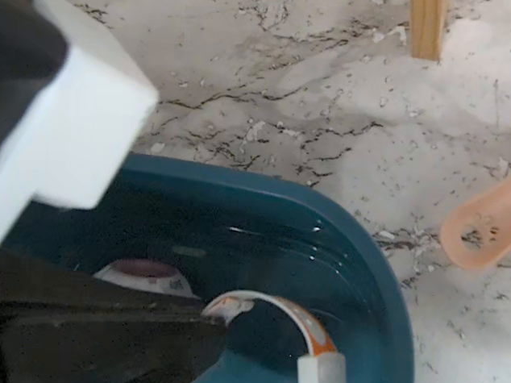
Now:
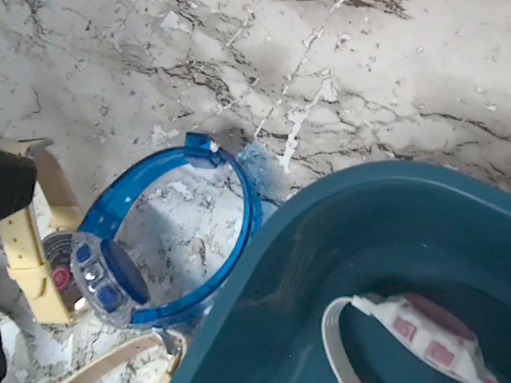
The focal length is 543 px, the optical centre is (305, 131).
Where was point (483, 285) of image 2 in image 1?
[185, 232]
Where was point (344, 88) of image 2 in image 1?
hidden
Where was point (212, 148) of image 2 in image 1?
out of view
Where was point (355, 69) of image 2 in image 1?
hidden
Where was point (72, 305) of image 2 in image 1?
out of view
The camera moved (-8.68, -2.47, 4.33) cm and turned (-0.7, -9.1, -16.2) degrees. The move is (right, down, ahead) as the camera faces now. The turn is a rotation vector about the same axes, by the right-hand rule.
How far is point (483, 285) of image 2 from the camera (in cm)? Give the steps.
Same point in image 1: (185, 232)
Lens distortion: small, but non-square pixels can throw off triangulation
Estimated depth ≈ 19.5 cm
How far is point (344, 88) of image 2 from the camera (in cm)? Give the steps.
Same point in image 1: hidden, so can't triangulate
Estimated depth ≈ 24.8 cm
